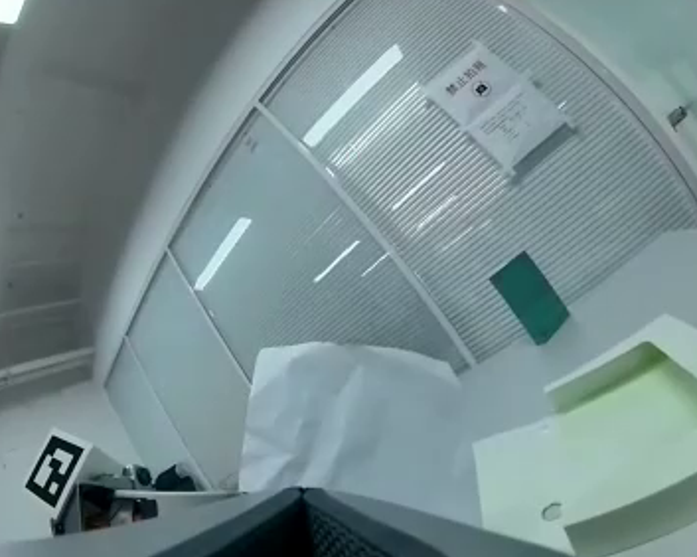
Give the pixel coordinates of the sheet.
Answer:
(356, 411)

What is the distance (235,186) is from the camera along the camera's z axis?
165.8 cm

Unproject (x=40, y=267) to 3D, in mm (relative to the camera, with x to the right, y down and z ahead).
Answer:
(-3248, -320, 2293)

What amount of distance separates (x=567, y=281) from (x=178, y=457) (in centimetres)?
306.6

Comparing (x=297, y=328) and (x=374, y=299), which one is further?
(x=297, y=328)

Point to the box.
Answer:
[648,403]

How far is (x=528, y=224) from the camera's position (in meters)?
1.09

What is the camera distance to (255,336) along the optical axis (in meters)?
1.64

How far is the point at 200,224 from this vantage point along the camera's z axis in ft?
5.88

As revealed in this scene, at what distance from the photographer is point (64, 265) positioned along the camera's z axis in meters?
2.54

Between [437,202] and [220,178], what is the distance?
124.4 cm

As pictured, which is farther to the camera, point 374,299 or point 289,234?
point 289,234

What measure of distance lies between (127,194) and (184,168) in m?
0.82

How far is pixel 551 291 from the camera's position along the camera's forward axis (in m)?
0.91

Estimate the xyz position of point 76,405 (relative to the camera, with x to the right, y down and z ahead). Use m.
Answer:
(-3.191, 1.333, 2.429)

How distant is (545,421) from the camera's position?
1.495 ft

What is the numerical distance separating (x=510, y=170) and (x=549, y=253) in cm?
34.0

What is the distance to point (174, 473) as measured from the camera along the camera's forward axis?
2110 millimetres

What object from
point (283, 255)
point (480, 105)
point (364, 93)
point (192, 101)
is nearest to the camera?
point (480, 105)
